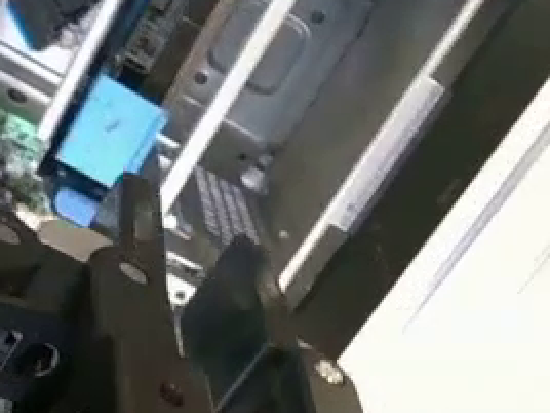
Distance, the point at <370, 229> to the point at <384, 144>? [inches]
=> 1 inch
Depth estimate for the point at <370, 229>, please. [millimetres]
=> 222 millimetres
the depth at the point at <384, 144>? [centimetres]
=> 22 centimetres
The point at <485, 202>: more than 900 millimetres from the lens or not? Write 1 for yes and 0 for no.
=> 0
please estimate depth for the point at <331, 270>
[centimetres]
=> 22 centimetres
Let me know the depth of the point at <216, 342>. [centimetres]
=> 14 centimetres
